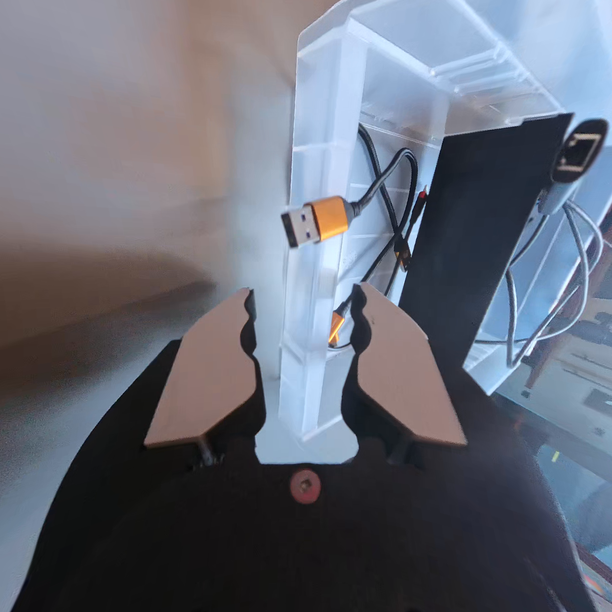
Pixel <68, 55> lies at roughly 8.5 centimetres from the camera.
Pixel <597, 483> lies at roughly 411.0 centimetres from the camera.
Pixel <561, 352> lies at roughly 412.5 centimetres from the camera.
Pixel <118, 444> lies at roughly 6.0 centimetres from the camera.
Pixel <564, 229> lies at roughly 25.0 centimetres from the camera.
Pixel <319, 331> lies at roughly 13.5 centimetres from the camera.
